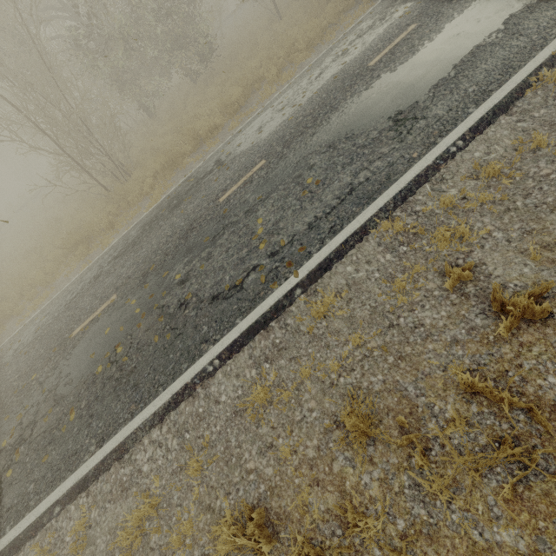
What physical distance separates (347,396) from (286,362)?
3.08 ft

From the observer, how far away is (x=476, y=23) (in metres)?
5.53

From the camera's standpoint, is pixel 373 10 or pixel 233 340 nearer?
pixel 233 340

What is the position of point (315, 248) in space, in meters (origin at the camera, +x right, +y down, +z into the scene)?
(0.60, -0.46, 4.43)

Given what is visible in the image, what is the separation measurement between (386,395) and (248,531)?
186 cm

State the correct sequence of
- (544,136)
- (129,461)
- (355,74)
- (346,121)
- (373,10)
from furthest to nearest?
(373,10) → (355,74) → (346,121) → (129,461) → (544,136)

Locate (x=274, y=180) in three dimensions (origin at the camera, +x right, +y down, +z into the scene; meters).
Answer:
(-0.07, -2.15, 6.11)

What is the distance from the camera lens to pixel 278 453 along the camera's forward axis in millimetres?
3164

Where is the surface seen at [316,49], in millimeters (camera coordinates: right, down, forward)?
(1489, -8820, 10711)

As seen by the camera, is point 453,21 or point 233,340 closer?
point 233,340

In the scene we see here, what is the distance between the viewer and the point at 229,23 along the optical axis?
3017 cm

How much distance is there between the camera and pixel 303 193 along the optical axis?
17.4ft

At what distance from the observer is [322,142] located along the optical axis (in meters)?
5.96

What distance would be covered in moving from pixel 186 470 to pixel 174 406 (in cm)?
100

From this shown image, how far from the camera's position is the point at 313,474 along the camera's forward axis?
9.27 ft

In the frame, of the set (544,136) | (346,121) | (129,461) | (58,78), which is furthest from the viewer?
(58,78)

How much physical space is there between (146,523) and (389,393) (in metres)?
3.45

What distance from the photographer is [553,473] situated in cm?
209

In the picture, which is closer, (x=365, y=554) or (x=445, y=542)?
(x=445, y=542)

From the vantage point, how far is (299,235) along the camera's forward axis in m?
4.77

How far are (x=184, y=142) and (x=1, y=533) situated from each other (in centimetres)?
1306

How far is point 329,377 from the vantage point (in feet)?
11.0

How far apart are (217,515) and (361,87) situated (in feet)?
27.1
